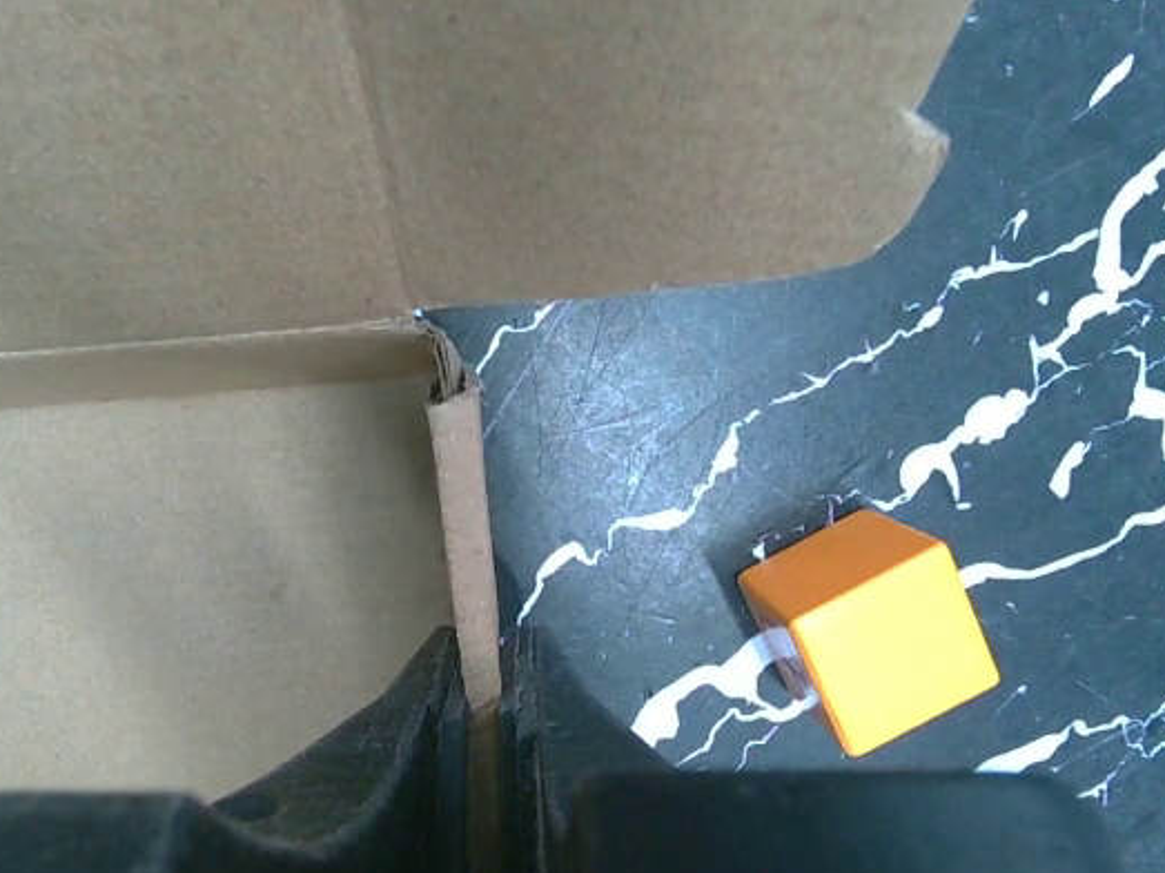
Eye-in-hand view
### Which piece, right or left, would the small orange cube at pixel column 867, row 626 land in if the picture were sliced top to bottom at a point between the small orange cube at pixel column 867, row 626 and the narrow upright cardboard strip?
Right

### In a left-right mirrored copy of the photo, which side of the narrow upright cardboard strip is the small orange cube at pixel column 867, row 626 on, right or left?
Left

